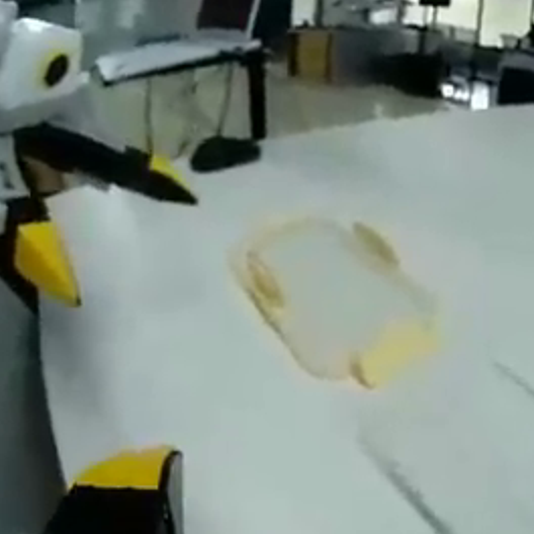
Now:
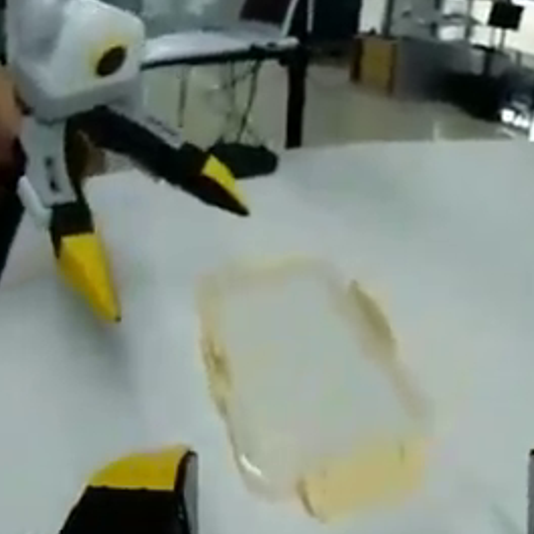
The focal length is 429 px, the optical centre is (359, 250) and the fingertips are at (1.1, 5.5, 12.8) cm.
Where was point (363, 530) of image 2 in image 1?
[405, 389]
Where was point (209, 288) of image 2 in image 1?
[239, 248]
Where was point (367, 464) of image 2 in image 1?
[397, 345]
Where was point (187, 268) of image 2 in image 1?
[214, 237]
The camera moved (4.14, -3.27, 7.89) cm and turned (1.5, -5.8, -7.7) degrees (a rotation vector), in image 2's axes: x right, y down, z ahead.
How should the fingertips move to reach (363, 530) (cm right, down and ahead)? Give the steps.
In image 1: (405, 389)
Lens distortion: too large to triangulate
Estimated depth: about 16.7 cm
Right of the camera: about 0.2 cm
Down from the camera: about 12.9 cm
From the fingertips = (right, down, depth) - fingertips = (0.2, 12.9, 16.7) - (1.1, 5.5, 12.8) = (-0.9, 7.4, 3.9) cm
Is that point where the fingertips would close? no
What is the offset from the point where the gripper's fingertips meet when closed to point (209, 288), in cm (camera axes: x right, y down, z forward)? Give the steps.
In image 1: (239, 248)
Lens distortion: small
With the camera's turn undone = (239, 248) rotated by (-1.5, 5.8, 7.7) degrees = (285, 246)
Shift in x = 285 - 209 = 76 px
Pixels from centre = 285 - 359 = -74 px
Depth = (focal length * move right - pixels from centre * move ahead) / shift = (429 * 4.14 - (-74) * 7.89) / 76 = (1776.06 - (-583.86)) / 76 = 2359.92 / 76 = 31.1 cm
Right of the camera: about -11.4 cm
Down from the camera: about 2.9 cm
From the fingertips = (right, down, depth) - fingertips = (-11.4, 2.9, 31.1) - (1.1, 5.5, 12.8) = (-12.5, -2.6, 18.3) cm
Is that point where the fingertips would close? no
